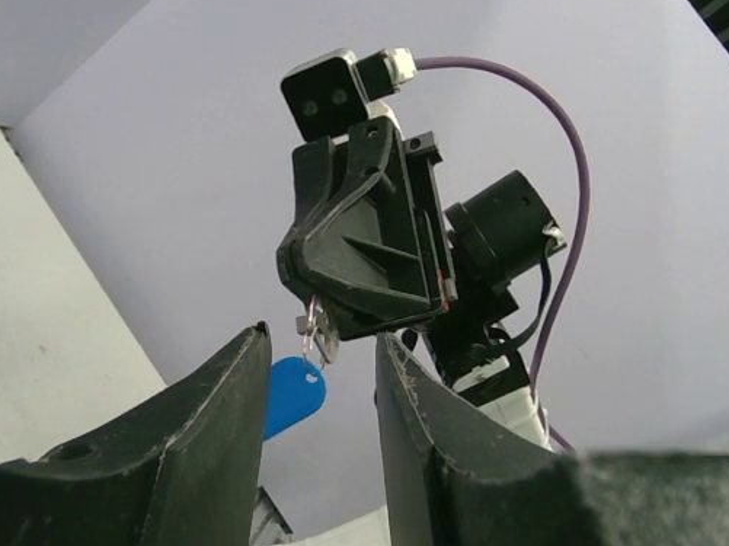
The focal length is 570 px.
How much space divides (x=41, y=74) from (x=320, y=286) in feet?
2.967

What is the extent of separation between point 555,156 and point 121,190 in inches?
26.79

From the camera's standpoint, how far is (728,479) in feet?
0.109

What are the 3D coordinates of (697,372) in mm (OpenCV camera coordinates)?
(454, 135, 795)

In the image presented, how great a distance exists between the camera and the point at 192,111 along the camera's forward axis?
0.900 meters

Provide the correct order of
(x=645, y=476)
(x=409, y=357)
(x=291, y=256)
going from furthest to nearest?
(x=291, y=256), (x=409, y=357), (x=645, y=476)

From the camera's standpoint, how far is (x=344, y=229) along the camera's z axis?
22.9 cm

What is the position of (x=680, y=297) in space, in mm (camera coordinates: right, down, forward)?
(429, 34, 793)

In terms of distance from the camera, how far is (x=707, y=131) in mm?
775

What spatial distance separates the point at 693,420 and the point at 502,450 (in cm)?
86.4

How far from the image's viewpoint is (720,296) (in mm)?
784

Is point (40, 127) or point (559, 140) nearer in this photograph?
point (559, 140)

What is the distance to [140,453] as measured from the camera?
0.231ft

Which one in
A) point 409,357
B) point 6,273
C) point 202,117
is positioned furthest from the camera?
point 202,117

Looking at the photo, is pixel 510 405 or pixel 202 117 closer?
pixel 510 405

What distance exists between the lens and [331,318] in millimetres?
216

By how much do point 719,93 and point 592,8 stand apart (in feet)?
0.662

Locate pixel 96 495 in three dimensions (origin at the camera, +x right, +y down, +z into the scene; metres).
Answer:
(-0.022, 0.019, 0.047)

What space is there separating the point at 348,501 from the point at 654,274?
56.5 cm

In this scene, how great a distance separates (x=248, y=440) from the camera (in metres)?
0.116

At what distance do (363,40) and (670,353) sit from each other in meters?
0.622

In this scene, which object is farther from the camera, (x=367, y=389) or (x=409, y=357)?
(x=367, y=389)

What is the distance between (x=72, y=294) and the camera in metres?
0.818
